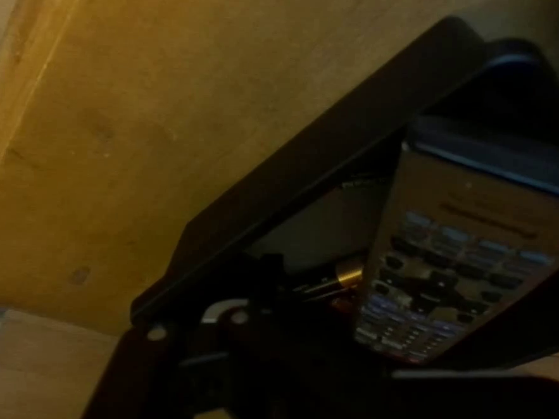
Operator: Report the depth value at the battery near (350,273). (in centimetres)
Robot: 21.3
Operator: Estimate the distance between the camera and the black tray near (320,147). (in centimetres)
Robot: 14.4
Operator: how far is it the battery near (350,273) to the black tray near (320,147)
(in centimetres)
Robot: 8.6
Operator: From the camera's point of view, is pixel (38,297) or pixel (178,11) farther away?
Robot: pixel (38,297)
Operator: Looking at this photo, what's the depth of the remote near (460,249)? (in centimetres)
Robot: 11.9
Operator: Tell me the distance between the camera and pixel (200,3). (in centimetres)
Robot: 13.8
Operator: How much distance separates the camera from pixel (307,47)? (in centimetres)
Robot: 14.6
